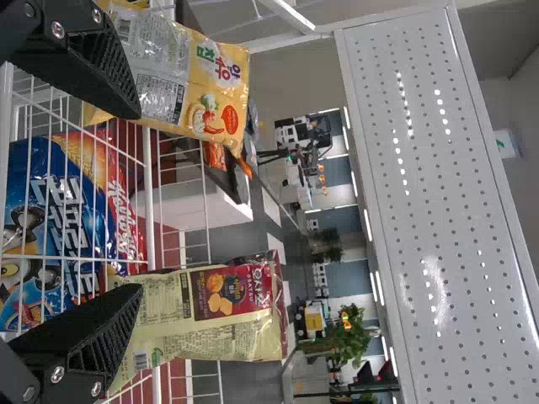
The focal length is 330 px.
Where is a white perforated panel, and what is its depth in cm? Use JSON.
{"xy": [438, 202], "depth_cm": 44.6}
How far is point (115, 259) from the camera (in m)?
0.441
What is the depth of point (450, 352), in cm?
41.1
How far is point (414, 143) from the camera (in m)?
0.467
